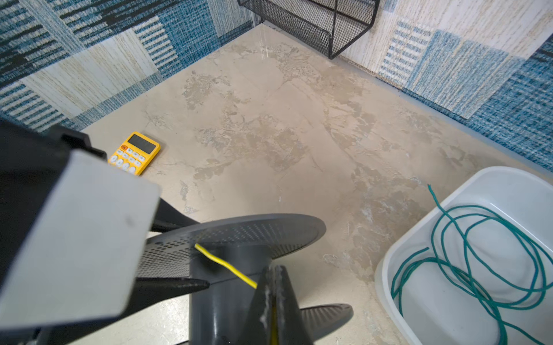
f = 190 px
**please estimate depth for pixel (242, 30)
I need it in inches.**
~26.2 in

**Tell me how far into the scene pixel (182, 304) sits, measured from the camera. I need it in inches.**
~10.8 in

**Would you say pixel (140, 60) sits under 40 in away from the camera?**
Yes

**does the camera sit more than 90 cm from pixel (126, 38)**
No

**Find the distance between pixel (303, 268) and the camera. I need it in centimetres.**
~27.9 cm

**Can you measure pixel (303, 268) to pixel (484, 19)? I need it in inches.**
~17.4 in

